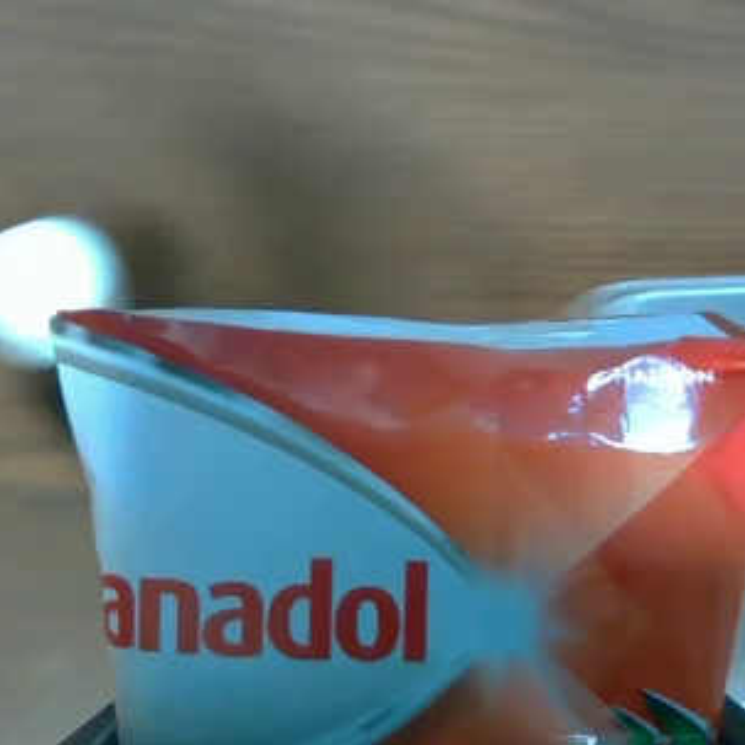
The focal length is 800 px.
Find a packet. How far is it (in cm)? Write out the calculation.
Position in the image: (426, 512)
Edges: (104, 596), (741, 596)
Apparent size = 741 - 104 = 637 px
Actual size: about 5.5 cm
Depth = focal length * actual size / apparent size = 800 * 5.5 / 637 = 6.9 cm
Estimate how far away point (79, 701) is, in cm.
26.9
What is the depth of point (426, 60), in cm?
36.1
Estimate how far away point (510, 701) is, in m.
0.068
